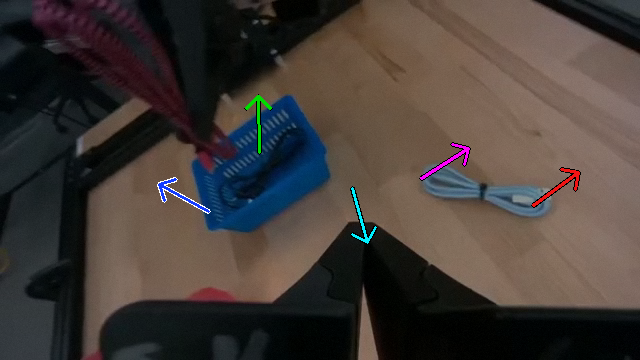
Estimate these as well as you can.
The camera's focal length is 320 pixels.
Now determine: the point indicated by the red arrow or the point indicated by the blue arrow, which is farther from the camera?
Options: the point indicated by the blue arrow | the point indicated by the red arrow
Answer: the point indicated by the blue arrow
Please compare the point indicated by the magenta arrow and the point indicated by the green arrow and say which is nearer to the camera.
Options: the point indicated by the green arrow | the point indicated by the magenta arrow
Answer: the point indicated by the magenta arrow
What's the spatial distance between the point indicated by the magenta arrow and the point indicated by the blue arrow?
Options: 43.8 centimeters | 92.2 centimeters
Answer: 43.8 centimeters
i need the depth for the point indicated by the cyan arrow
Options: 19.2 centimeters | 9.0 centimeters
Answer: 9.0 centimeters
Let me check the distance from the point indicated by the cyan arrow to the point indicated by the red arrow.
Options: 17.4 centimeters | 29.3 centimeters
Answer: 29.3 centimeters
